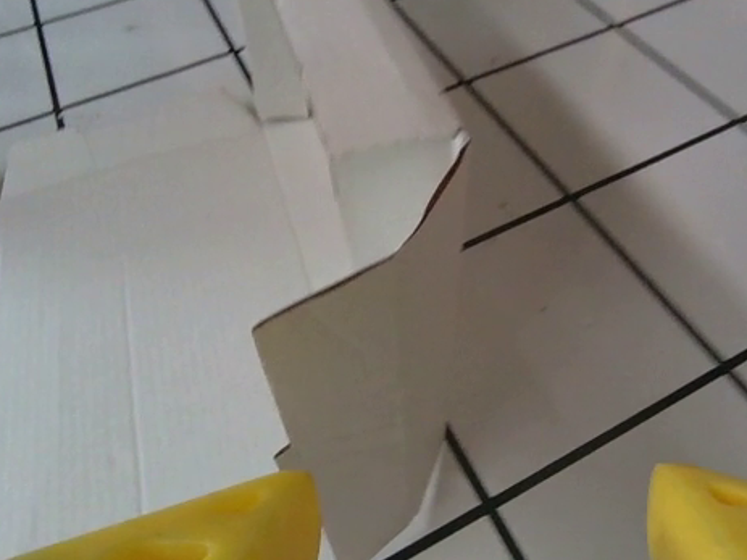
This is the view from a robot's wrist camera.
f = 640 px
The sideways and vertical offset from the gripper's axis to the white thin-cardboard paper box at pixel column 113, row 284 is 6.0 inches to the left and 2.2 inches down.
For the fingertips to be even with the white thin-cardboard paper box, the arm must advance 6.7 inches.
